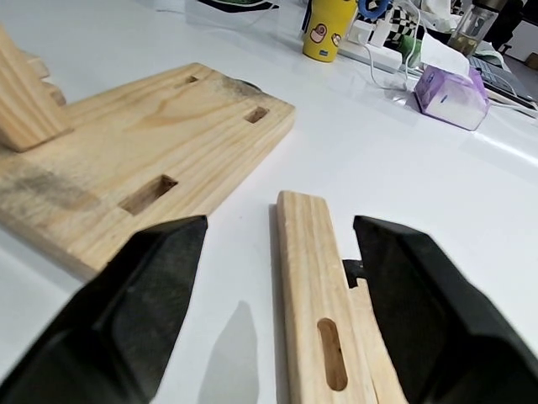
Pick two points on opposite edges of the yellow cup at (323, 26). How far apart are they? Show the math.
Physical size ≈ 6.8 cm
Opposite edges: (309, 23), (345, 32)
Apparent size = sqrt((345 - 309)^2 + (32 - 23)^2) = 37 px
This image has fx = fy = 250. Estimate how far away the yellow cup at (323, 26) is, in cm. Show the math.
Distance from the camera = focal length * physical size / apparent size = 250 * 6.8 / 37 = 45.9 cm
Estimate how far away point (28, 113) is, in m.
0.143
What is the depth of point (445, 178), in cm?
29.7
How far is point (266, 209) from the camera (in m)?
0.196
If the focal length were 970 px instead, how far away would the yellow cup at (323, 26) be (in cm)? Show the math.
Distance from the camera = focal length * physical size / apparent size = 970 * 6.8 / 37 = 178.3 cm
